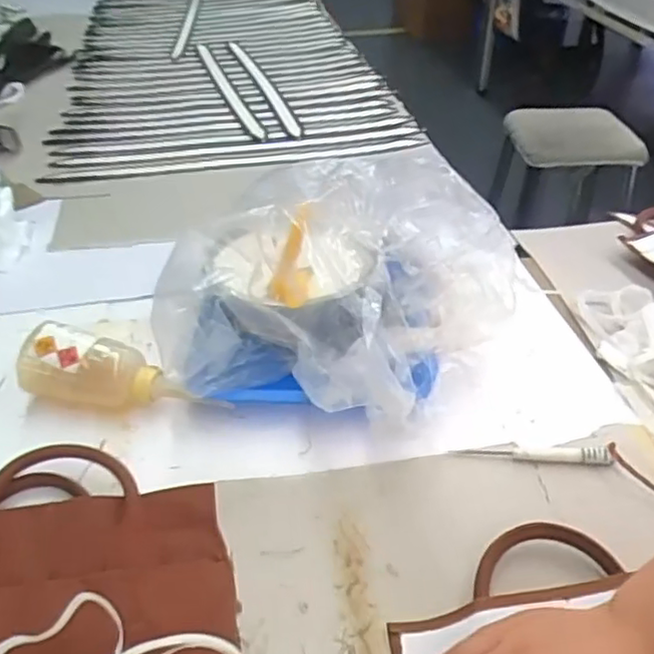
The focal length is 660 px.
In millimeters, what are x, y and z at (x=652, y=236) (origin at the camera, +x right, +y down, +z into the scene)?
(387, -108, 787)

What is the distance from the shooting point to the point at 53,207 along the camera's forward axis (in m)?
0.89

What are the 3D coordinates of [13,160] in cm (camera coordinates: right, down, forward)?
(-48.5, -25.7, 102.2)

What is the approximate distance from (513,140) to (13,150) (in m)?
1.32

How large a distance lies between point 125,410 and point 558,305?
0.45 m

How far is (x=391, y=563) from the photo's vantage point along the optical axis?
1.548 ft

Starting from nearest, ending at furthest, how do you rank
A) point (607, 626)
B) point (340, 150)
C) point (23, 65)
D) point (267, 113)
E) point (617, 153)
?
point (607, 626), point (340, 150), point (267, 113), point (23, 65), point (617, 153)

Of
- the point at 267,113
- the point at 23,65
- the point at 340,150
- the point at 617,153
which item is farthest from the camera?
the point at 617,153

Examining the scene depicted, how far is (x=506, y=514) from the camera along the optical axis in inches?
19.70

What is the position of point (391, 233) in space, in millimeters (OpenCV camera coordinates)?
(52, -75, 527)

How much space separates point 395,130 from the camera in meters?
1.07

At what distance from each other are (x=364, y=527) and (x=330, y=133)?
75.4 cm

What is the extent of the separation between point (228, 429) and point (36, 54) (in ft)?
3.87

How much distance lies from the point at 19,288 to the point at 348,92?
730 mm

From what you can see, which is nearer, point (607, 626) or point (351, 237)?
point (607, 626)

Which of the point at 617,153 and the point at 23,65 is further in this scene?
the point at 617,153

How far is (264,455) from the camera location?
0.55m

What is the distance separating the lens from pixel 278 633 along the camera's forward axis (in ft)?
1.41

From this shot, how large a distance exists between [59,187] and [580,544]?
2.708 ft

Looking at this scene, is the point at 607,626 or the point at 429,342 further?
the point at 429,342

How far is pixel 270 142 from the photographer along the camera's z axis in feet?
3.48

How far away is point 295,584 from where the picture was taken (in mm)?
457

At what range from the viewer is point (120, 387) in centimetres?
56.3
